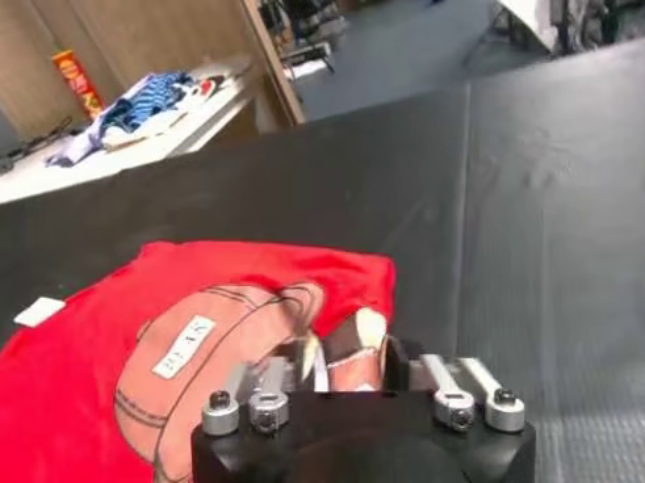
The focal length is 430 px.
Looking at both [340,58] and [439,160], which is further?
[340,58]

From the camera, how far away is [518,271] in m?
0.245

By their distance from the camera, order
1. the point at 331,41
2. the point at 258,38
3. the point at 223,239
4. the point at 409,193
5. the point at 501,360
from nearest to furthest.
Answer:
the point at 501,360 → the point at 409,193 → the point at 223,239 → the point at 258,38 → the point at 331,41

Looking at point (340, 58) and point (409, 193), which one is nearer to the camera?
point (409, 193)

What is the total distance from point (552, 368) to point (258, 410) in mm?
134

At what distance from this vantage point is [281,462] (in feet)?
0.412

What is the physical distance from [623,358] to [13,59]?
207.0 cm

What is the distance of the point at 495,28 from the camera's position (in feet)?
10.646

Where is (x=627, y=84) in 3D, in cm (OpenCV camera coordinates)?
(25.8, -13.3, 36.1)

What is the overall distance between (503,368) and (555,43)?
9.962 ft

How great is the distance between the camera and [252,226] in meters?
0.404

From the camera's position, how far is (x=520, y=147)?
0.345m

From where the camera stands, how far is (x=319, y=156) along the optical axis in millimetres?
479

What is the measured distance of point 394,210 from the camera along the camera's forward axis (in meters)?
0.340

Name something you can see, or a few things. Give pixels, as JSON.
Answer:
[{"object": "red T-shirt", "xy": [259, 280]}]

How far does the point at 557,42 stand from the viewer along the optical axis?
2.625 metres

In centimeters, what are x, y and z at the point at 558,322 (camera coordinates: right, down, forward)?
(11.6, 4.0, 20.9)

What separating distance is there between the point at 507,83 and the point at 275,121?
0.862 m
